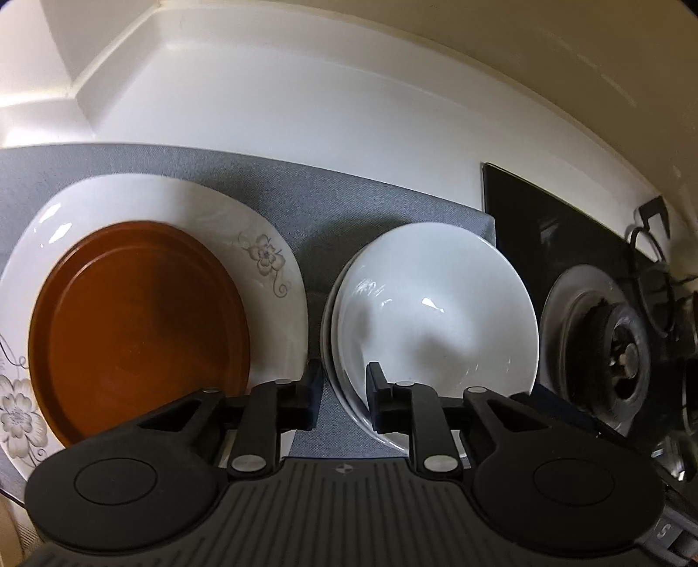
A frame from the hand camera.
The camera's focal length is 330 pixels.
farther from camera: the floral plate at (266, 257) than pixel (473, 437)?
yes
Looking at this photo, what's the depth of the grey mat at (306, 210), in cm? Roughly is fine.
Looks like 21 cm.
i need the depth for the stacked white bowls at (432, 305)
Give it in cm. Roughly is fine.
The camera is 18 cm from the stacked white bowls at (432, 305).
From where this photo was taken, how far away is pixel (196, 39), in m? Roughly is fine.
That's 0.23 m.
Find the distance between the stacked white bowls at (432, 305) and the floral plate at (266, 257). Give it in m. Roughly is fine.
Looks like 0.09 m.
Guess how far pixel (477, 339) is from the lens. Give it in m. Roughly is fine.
Its depth is about 0.17 m.
